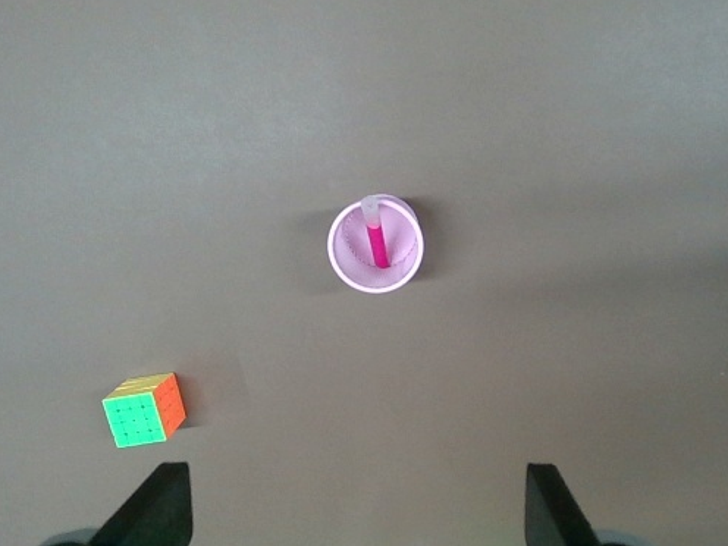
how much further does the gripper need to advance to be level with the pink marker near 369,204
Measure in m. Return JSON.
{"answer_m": 0.392}

